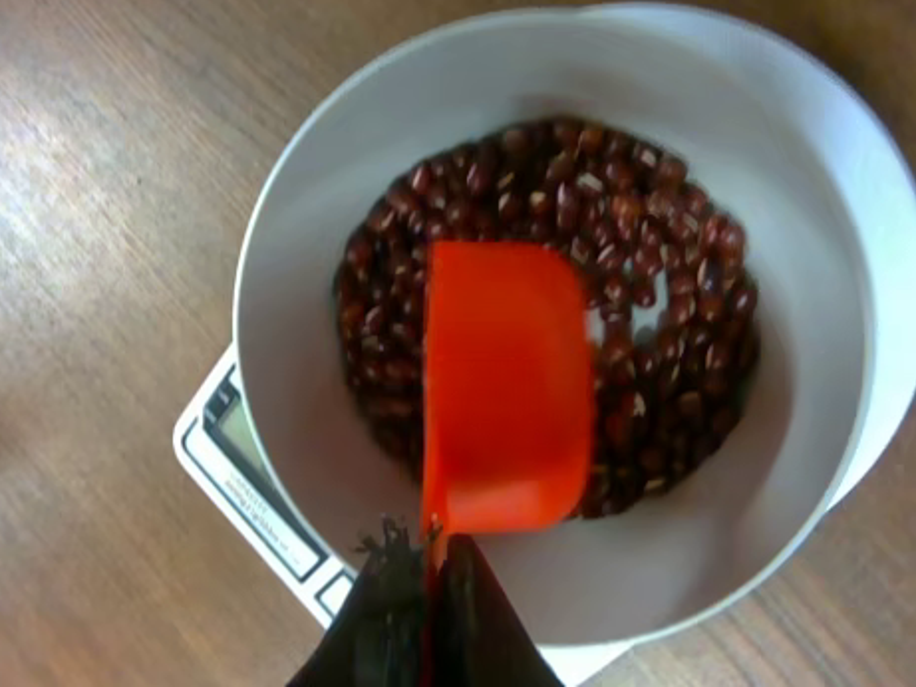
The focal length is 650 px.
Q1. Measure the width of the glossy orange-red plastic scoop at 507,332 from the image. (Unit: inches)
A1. approximately 1.1 inches

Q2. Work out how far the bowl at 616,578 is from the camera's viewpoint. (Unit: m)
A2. approximately 0.135 meters

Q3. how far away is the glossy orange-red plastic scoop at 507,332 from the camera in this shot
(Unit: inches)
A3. approximately 4.2 inches

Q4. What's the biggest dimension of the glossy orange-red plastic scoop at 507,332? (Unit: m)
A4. approximately 0.051 meters

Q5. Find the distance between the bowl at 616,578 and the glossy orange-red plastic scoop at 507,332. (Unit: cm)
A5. approximately 6.5 centimeters

